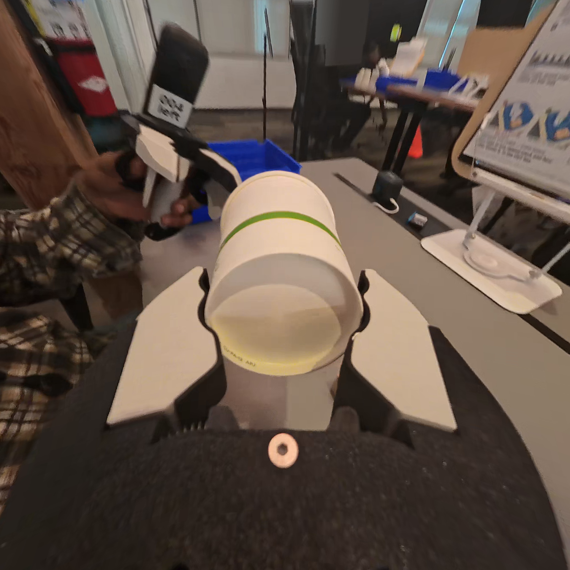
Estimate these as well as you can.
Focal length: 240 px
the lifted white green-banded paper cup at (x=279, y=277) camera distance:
3 in.
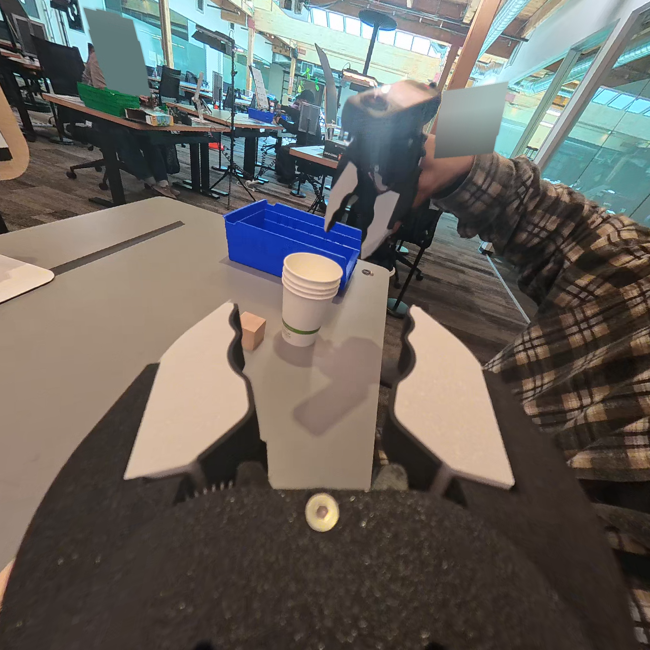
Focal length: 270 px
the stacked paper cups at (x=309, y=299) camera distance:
16 in.
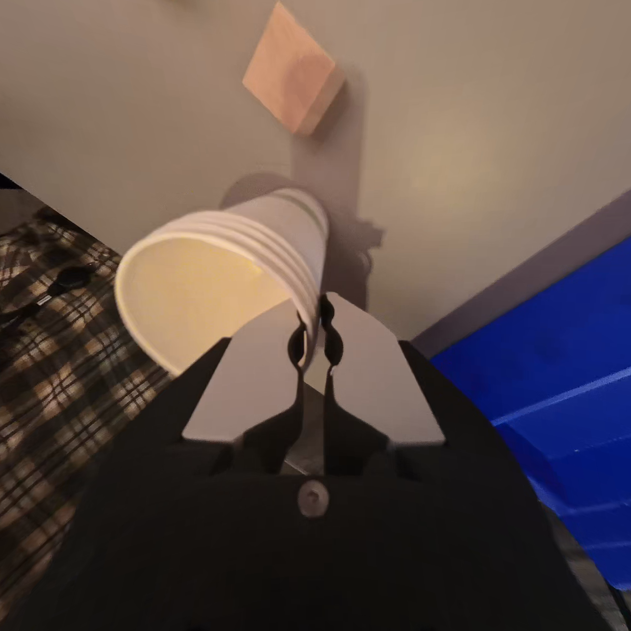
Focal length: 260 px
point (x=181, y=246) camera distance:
5 in.
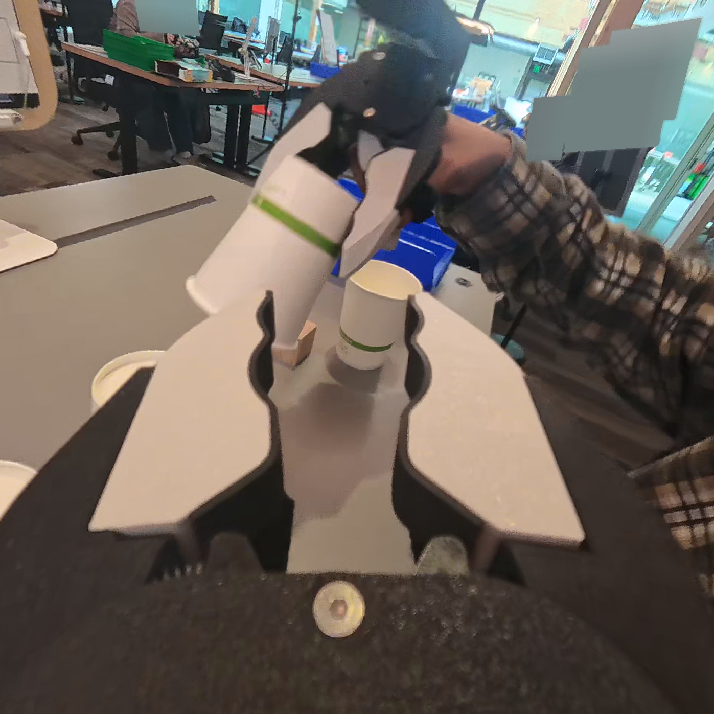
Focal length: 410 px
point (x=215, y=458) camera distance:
3 in.
